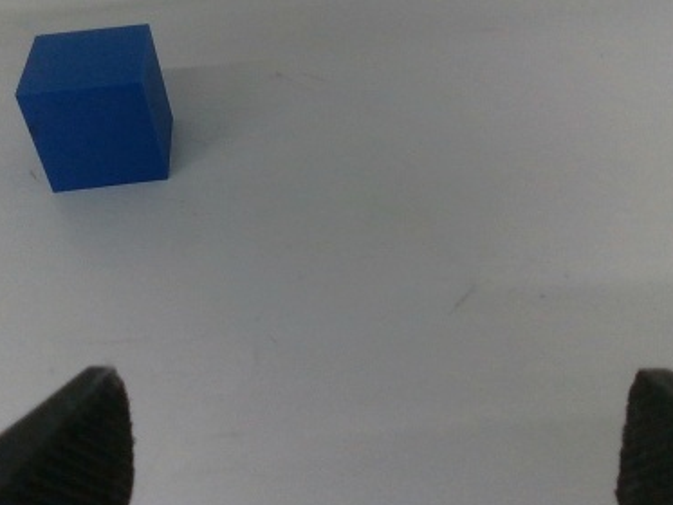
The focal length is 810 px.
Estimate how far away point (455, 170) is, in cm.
36.3
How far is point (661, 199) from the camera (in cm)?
34.1
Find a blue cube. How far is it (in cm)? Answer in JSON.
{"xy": [96, 109], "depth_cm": 34.2}
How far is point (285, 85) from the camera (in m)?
0.425
